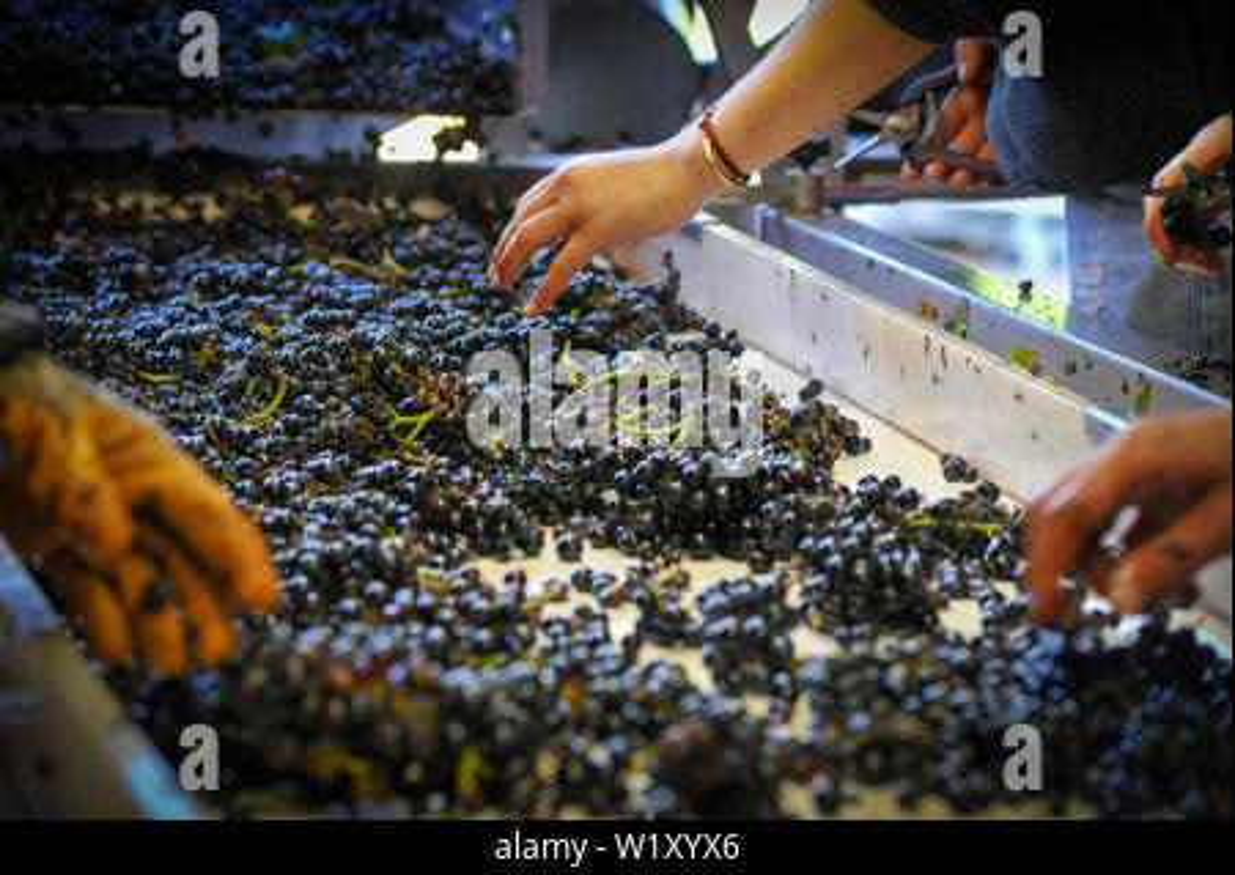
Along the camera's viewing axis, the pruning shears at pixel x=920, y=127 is six feet out.
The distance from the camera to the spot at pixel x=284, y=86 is seven feet.
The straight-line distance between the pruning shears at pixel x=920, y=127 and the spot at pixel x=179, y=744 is four feet.
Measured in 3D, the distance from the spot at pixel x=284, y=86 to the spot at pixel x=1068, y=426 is four feet.
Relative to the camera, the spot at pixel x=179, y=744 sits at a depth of four feet.
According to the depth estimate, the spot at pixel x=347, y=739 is three feet from the camera.
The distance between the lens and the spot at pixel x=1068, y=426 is four feet.
